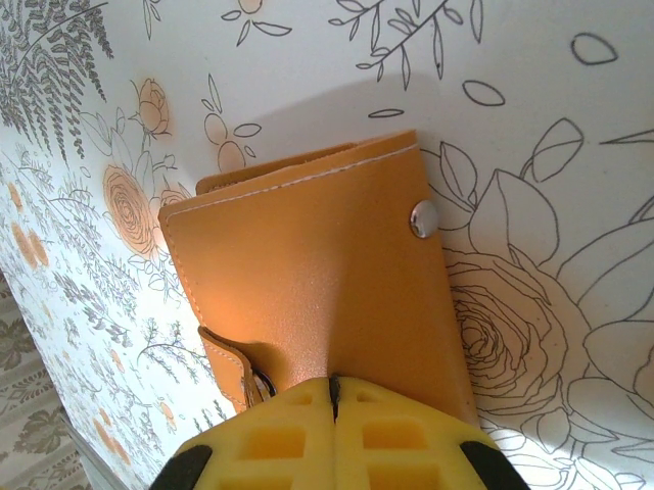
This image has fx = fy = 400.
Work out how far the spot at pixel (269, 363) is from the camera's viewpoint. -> about 10.1 cm
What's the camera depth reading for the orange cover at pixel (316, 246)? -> about 7.8 cm
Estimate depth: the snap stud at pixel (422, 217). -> about 7.1 cm
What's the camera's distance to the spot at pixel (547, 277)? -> about 6.9 cm
